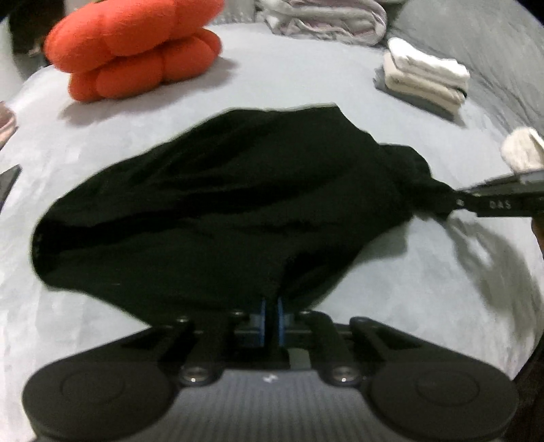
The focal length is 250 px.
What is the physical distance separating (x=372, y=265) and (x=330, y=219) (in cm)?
5.3

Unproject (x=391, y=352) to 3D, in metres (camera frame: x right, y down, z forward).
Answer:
(0.040, 0.037, 0.071)

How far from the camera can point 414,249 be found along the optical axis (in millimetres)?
216

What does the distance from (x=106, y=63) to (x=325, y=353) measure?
0.545 m

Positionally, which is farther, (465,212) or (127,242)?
(465,212)

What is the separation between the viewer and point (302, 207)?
0.211 metres

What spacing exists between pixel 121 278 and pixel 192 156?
12.2 cm

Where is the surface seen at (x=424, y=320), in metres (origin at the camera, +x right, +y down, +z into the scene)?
(0.127, 0.066, 0.175)

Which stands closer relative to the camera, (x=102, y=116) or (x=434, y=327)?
(x=434, y=327)

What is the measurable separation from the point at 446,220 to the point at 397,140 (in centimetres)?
16.1

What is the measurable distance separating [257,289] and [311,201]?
0.302ft

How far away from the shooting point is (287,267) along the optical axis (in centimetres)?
17.8

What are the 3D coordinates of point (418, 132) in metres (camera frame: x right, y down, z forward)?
(0.262, -0.192, 0.367)

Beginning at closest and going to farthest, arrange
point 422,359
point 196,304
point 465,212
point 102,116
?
1. point 422,359
2. point 196,304
3. point 465,212
4. point 102,116

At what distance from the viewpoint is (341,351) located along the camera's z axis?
0.239ft

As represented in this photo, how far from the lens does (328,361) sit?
67 millimetres

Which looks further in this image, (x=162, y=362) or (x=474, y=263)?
(x=474, y=263)

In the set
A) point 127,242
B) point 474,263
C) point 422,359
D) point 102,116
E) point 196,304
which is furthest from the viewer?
point 102,116

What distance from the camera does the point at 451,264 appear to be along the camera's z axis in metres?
0.208

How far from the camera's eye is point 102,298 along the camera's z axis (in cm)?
16.4

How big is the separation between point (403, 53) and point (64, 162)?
2.141ft

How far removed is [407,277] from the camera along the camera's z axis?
7.78 inches

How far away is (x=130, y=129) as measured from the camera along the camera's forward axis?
30.9 cm
